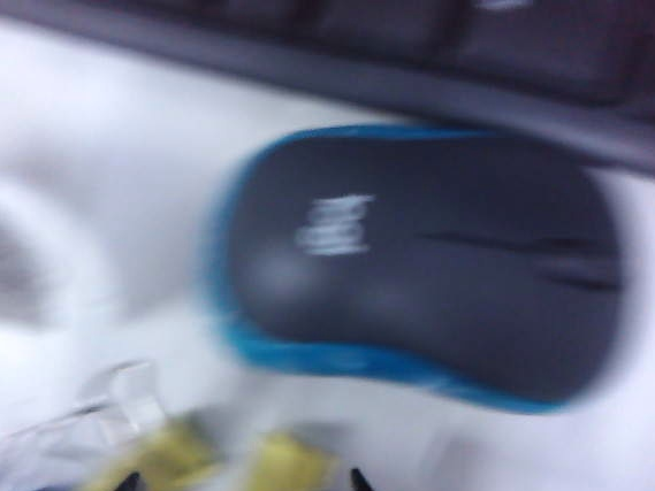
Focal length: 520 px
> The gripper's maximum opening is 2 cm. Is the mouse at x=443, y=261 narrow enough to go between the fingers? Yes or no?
No.
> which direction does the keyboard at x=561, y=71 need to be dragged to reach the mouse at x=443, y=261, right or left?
Left.
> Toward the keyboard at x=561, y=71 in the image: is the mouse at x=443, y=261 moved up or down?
Up.
